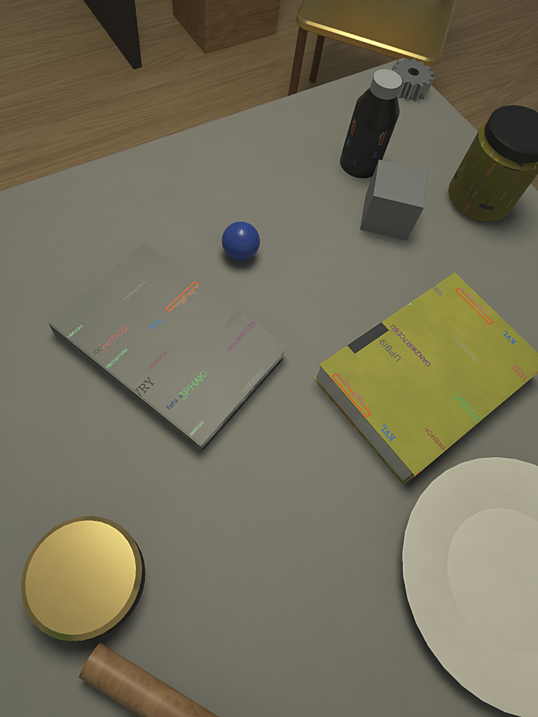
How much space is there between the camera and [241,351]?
503 mm

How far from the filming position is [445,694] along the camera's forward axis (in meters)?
0.41

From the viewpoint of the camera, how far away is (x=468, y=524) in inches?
18.53

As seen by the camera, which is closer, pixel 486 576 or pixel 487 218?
pixel 486 576

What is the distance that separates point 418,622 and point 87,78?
2.19 m

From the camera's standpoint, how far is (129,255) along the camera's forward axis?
53.7cm

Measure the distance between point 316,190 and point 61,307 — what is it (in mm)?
313

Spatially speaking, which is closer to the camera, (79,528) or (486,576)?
(79,528)

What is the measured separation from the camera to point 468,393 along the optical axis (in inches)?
19.59

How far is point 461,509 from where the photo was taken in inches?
18.59

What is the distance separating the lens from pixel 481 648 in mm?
424

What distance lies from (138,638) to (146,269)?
325 mm

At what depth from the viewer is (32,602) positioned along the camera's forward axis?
38.1 cm

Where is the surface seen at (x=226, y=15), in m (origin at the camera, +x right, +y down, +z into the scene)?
(-0.162, -1.311, 2.070)

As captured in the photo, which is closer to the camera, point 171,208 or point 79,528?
point 79,528

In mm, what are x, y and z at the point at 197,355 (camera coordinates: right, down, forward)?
(-65, -3, 496)

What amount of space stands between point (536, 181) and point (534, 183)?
16 mm
